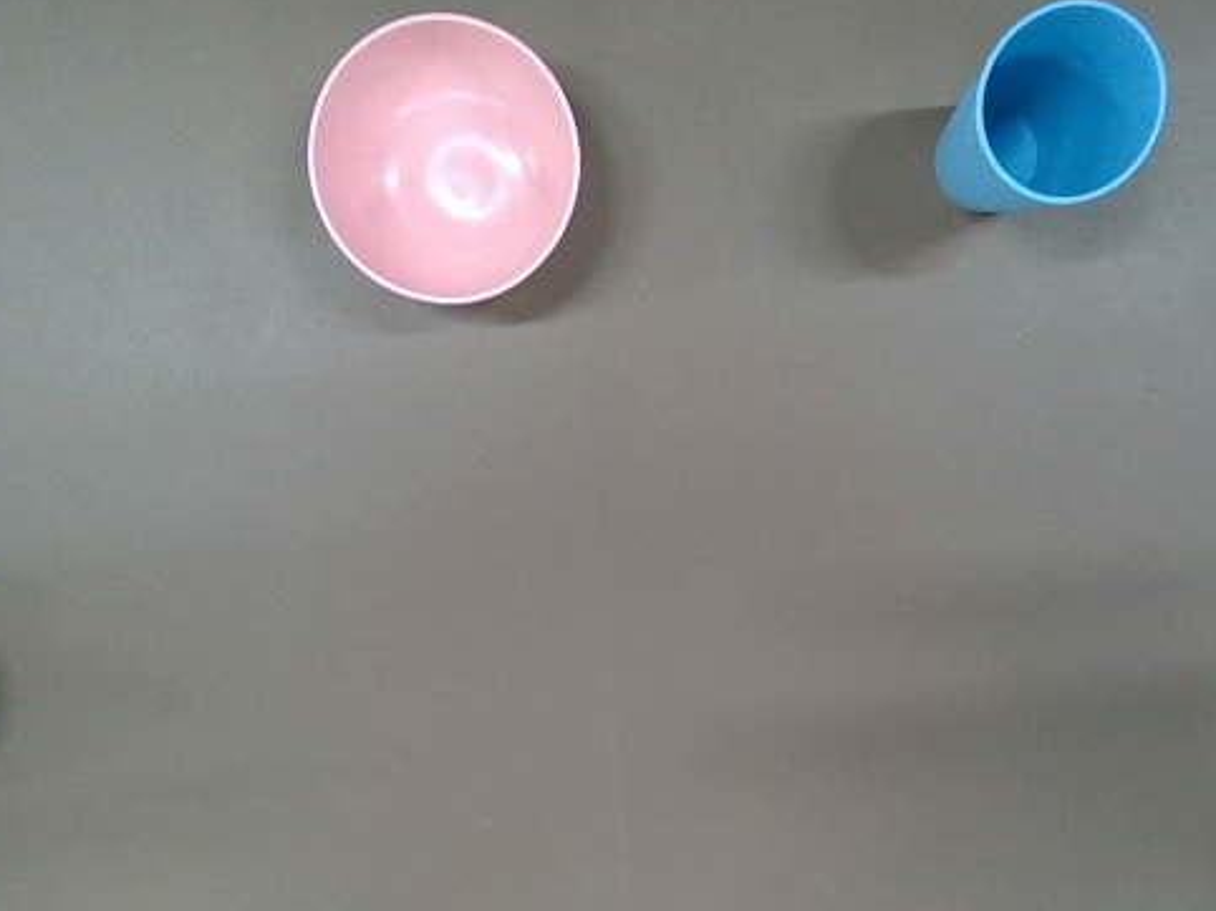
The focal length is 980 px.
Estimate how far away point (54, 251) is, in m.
0.541
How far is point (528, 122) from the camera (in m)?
0.498
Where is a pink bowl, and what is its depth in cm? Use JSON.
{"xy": [442, 124], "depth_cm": 50.9}
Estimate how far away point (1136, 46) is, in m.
0.424
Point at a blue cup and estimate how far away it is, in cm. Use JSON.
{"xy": [1058, 122], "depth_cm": 49.5}
